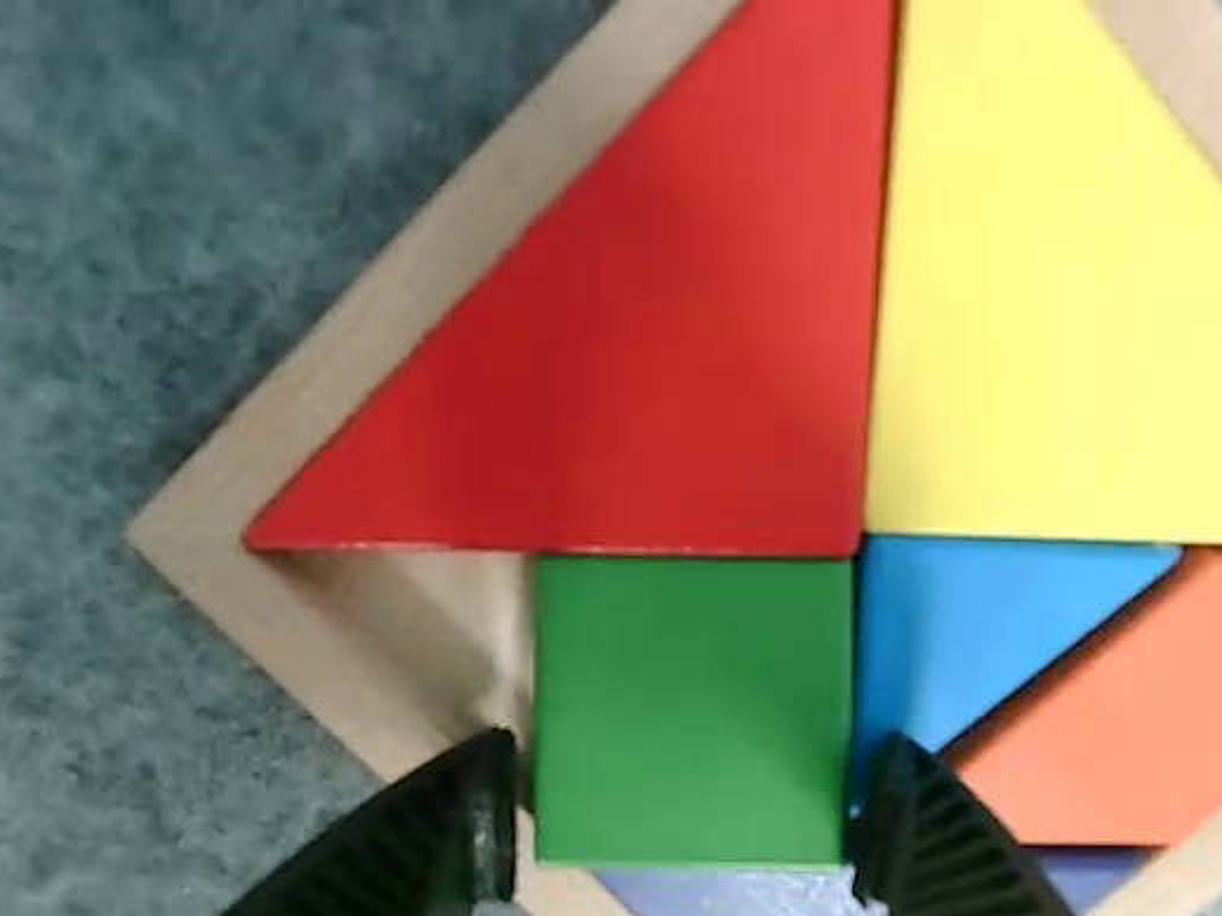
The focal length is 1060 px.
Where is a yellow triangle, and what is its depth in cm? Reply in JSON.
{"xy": [1063, 309], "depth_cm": 11.1}
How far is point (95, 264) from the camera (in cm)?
12.4
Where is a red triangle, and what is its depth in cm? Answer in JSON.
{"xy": [639, 354], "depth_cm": 11.3}
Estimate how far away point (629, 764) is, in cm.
12.2
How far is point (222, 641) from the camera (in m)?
0.13
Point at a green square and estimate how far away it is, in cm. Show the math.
Location: (691, 709)
Edge pixels: (533, 711), (853, 715)
Apparent size = sqrt((853 - 533)^2 + (715 - 711)^2) = 320 px
True size ≈ 3.6 cm
Depth = focal length * true size / apparent size = 1060 * 3.6 / 320 = 11.9 cm
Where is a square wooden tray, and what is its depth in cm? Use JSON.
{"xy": [264, 592], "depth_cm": 12.3}
